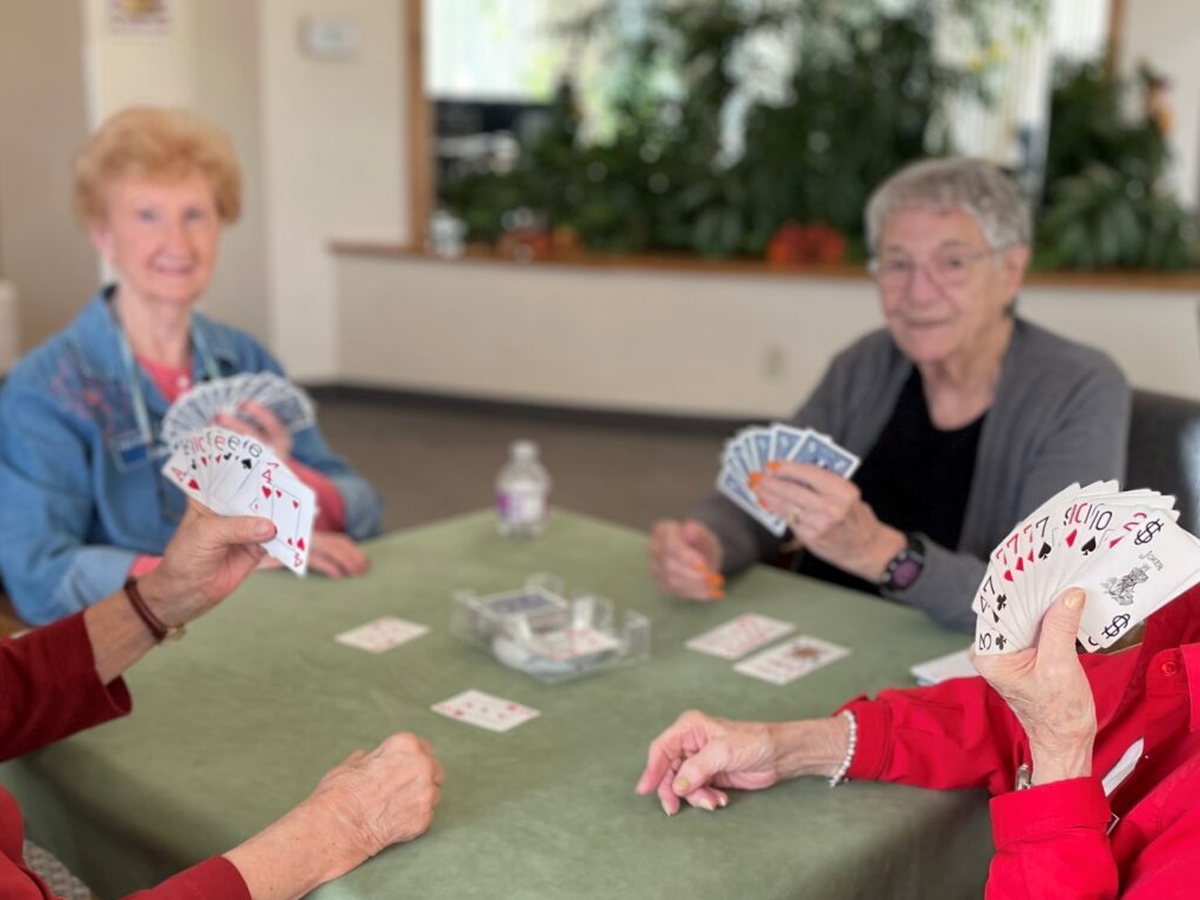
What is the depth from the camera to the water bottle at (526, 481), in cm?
246.5
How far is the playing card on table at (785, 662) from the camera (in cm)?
200.4
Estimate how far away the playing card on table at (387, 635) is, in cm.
206.6
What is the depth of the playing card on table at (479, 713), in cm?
182.4
